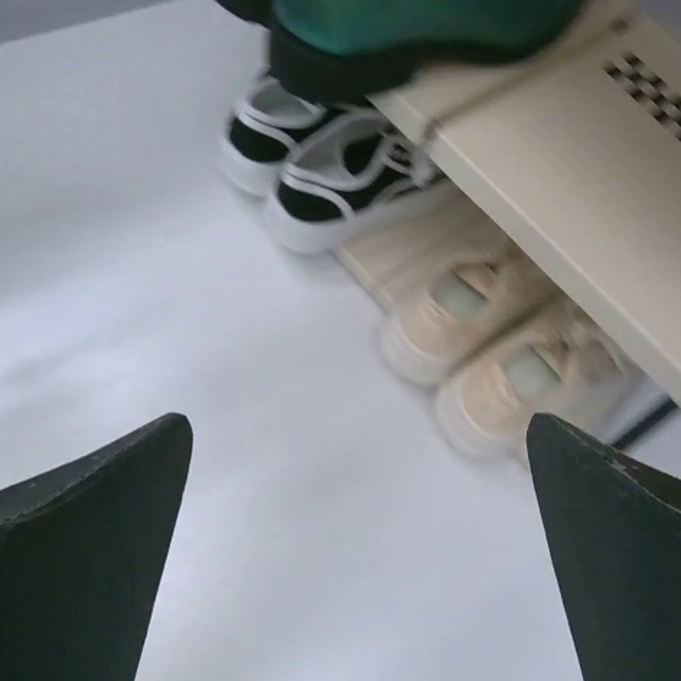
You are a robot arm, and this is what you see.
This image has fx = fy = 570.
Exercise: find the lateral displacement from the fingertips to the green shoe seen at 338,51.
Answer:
Seen from the wrist camera, the green shoe seen at 338,51 is offset from the fingertips by 0.6in left.
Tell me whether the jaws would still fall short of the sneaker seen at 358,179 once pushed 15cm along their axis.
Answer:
Yes.
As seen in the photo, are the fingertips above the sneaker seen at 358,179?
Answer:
No.
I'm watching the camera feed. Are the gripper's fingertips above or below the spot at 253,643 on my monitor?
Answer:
The gripper's fingertips appear above the spot at 253,643 in the shot.
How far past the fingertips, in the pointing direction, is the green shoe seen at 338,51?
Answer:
In the gripper's forward direction, the gap from the tips to the green shoe seen at 338,51 measures 10.0in.
